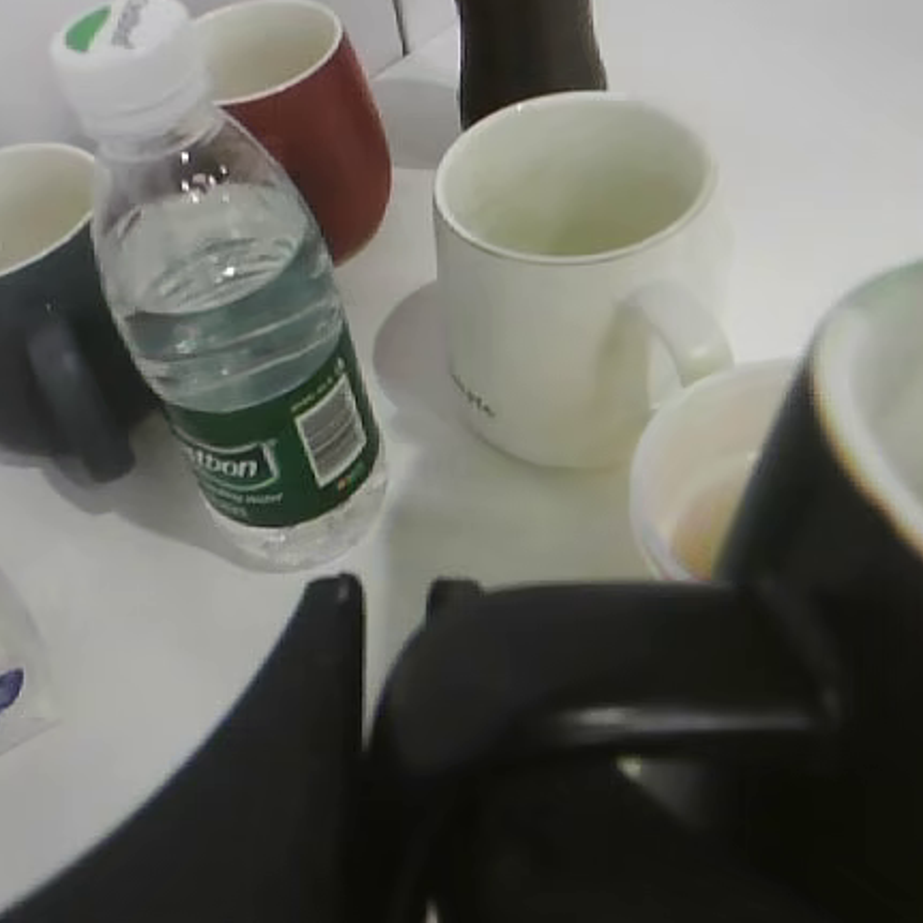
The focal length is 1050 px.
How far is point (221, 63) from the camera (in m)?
0.427
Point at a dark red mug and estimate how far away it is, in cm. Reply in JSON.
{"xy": [307, 110], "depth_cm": 38.4}
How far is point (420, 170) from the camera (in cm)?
47.1
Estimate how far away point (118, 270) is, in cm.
25.6
